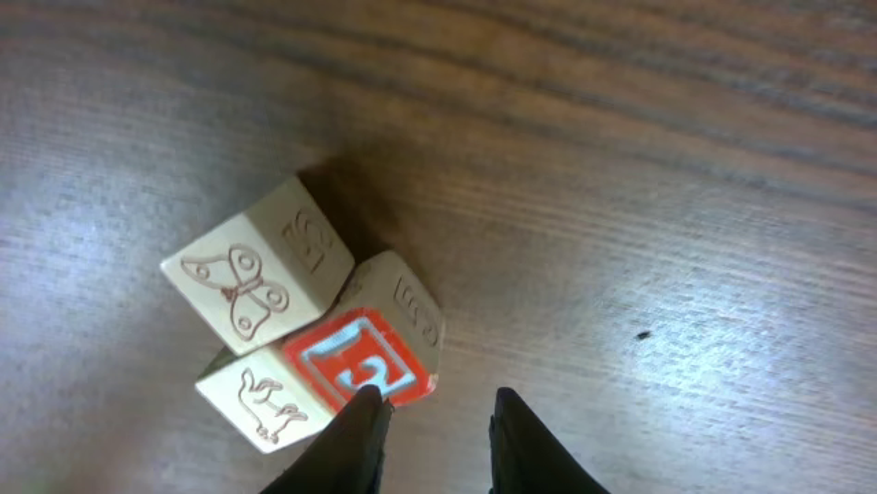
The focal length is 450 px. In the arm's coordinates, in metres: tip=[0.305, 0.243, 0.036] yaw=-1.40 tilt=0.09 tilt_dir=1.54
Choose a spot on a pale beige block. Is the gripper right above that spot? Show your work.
Pale beige block: pixel (385, 288)
Where the gripper would land: (443, 336)
Offset right in the picture ≈ -0.015 m
Offset up in the picture ≈ 0.014 m
Picture right, in the arm's axes = (cos(yaw), sin(yaw)) = (cos(-1.40), sin(-1.40)) = (0.170, -0.985)
Picture up, in the arm's axes = (-sin(yaw), cos(yaw)) = (0.985, 0.170)
Move = offset right × picture right + offset up × picture up = -0.015 × (0.170, -0.985) + 0.014 × (0.985, 0.170) = (0.011, 0.017) m
Goal = tip + move = (0.305, 0.243) + (0.011, 0.017) = (0.316, 0.260) m
Length of the move = √(0.011² + 0.017²) = 0.02025 m
Lined up (within 0.02 m)? 0.02025 ≥ 0.02, so no
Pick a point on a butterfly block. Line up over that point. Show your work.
Butterfly block: pixel (261, 273)
Where the gripper would land: (443, 336)
Offset right in the picture ≈ -0.041 m
Offset up in the picture ≈ 0.022 m
Picture right, in the arm's axes = (cos(yaw), sin(yaw)) = (cos(-1.40), sin(-1.40)) = (0.170, -0.985)
Picture up, in the arm's axes = (-sin(yaw), cos(yaw)) = (0.985, 0.170)
Move = offset right × picture right + offset up × picture up = -0.041 × (0.170, -0.985) + 0.022 × (0.985, 0.170) = (0.015, 0.044) m
Goal = tip + move = (0.305, 0.243) + (0.015, 0.044) = (0.320, 0.287) m
Length of the move = √(0.015² + 0.044²) = 0.046 m
Lined up before moving (within 0.02 m)? 0.046 ≥ 0.02, so no
